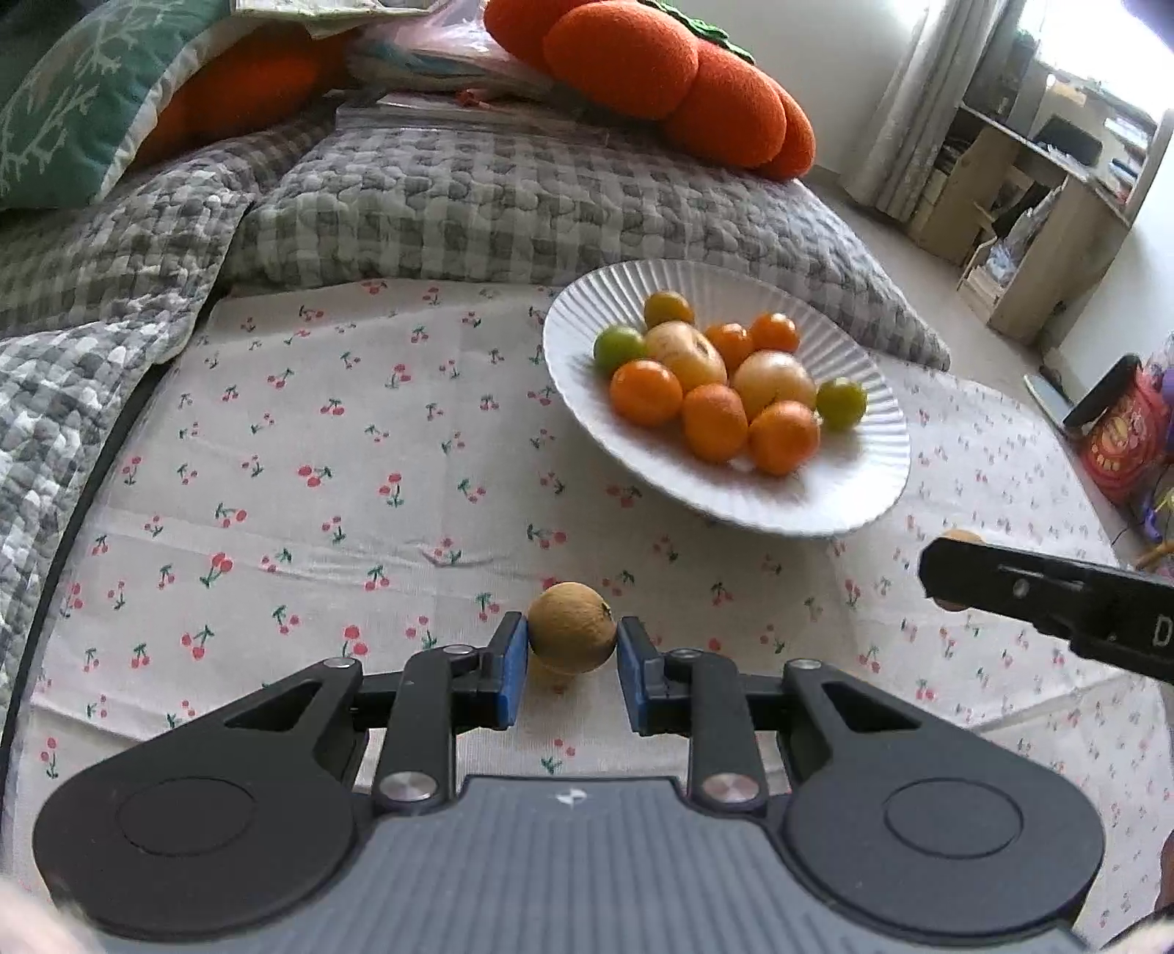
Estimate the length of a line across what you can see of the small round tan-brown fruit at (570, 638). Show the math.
True span ≈ 2.6 cm
Edge pixels: (542, 592), (590, 672)
Span in pixels = √((590 − 542)² + (672 − 592)²) = 93 px
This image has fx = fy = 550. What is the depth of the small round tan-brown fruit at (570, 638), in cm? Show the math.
Depth = focal length × true span / span in pixels = 550 × 2.6 / 93 = 15.4 cm
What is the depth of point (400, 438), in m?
0.269
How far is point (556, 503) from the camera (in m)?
0.259
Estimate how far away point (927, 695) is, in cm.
22.7
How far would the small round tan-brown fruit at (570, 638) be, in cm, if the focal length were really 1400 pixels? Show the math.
Depth = focal length × true span / span in pixels = 1400 × 2.6 / 93 = 39.1 cm
